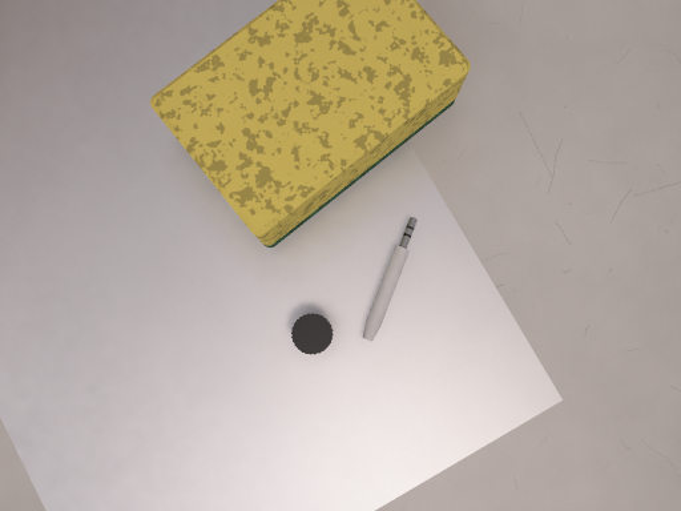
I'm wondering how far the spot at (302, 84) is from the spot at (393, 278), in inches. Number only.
3.4
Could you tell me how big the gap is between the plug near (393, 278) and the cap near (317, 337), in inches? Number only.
0.5
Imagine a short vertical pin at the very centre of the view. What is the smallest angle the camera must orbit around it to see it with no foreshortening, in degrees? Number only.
83
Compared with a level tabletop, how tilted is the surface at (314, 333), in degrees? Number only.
0
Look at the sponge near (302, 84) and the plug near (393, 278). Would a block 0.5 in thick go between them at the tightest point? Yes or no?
yes
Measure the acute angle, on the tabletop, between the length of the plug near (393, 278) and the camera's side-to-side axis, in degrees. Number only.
69
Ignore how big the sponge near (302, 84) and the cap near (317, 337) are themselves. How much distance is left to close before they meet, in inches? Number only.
1.3
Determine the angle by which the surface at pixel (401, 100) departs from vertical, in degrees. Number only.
90
